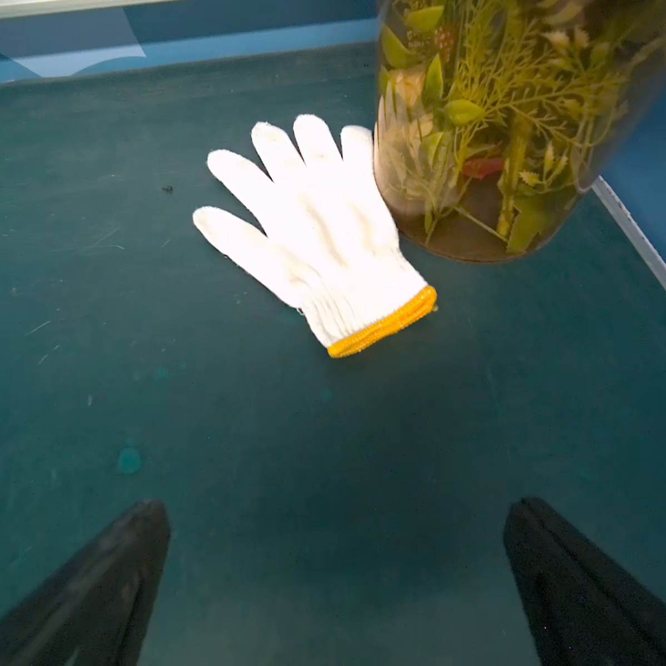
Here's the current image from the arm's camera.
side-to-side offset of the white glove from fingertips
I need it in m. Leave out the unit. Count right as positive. -0.006
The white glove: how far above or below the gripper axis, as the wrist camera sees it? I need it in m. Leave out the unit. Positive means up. +0.009
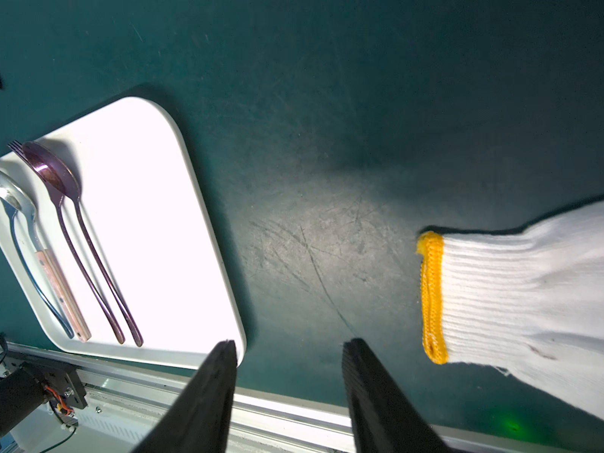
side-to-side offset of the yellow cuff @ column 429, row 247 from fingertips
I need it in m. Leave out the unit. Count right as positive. +0.076
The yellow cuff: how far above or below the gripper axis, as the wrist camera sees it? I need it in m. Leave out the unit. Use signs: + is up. +0.012
